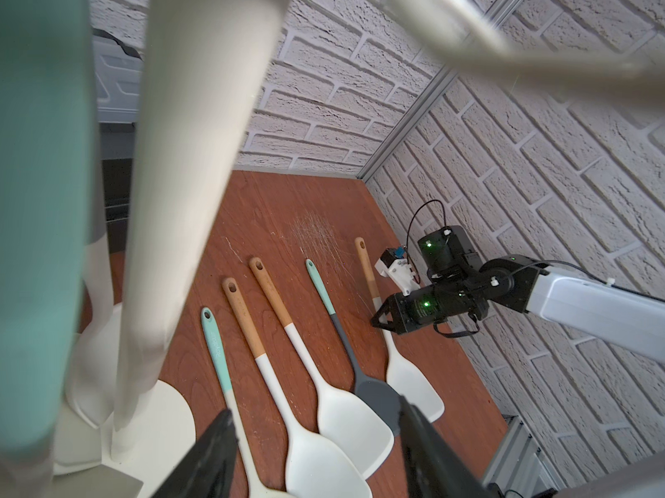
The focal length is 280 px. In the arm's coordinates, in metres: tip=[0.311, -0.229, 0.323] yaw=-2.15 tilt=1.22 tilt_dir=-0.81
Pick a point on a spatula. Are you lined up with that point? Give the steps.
Spatula: pixel (370, 389)
Where the gripper would land if lowered vertically: (170, 473)
Offset right in the picture ≈ 0.282 m
Offset up in the picture ≈ 0.115 m
Picture right, in the arm's axes = (cos(yaw), sin(yaw)) = (cos(-2.15), sin(-2.15)) = (-0.547, -0.837)
Picture up, in the arm's axes = (-sin(yaw), cos(yaw)) = (0.837, -0.547)
Move = offset right * picture right + offset up * picture up = 0.282 * (-0.547, -0.837) + 0.115 * (0.837, -0.547) = (-0.058, -0.299) m
New position = tip + move = (0.311, -0.229) + (-0.058, -0.299) = (0.253, -0.528) m
Length of the move = sqrt((-0.058)^2 + (-0.299)^2) = 0.305 m
Lined up (within 0.02 m)? 0.305 >= 0.02, so no
